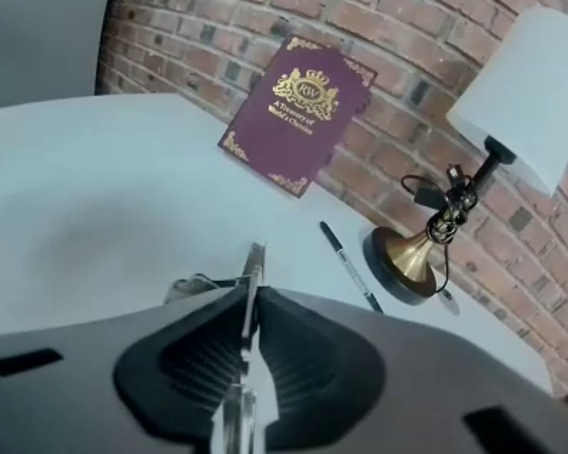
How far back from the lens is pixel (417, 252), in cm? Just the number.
29.5
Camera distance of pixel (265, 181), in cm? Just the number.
33.9
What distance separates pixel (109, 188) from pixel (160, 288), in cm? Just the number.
12.9
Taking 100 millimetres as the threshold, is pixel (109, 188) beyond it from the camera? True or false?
True.
